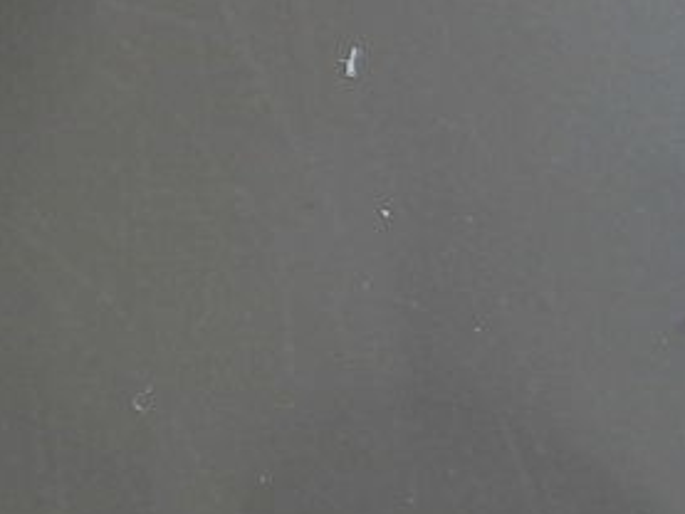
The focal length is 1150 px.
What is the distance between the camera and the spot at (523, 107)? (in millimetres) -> 269 mm, roughly.
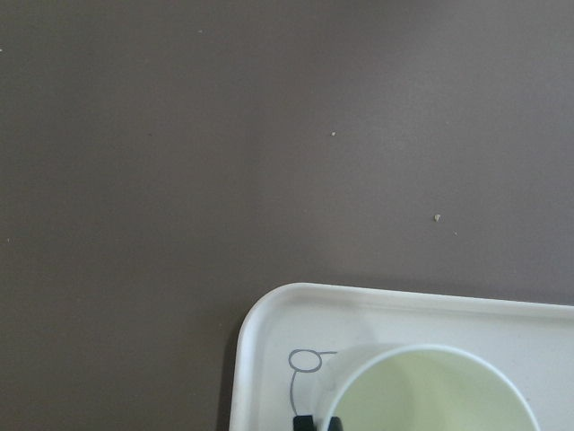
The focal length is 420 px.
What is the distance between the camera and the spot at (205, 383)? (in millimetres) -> 223 mm, roughly.
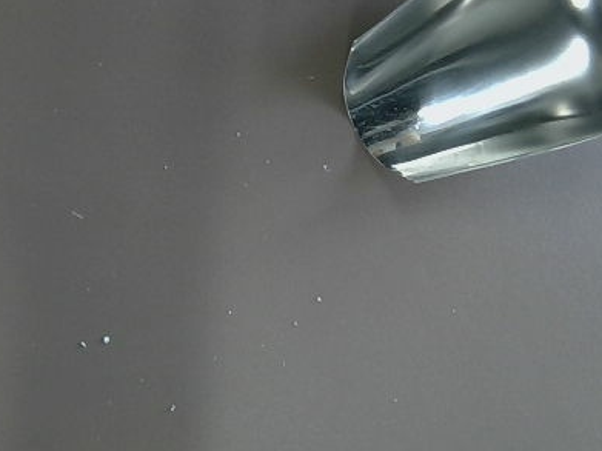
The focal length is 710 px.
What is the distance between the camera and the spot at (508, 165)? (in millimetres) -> 341 mm, roughly.
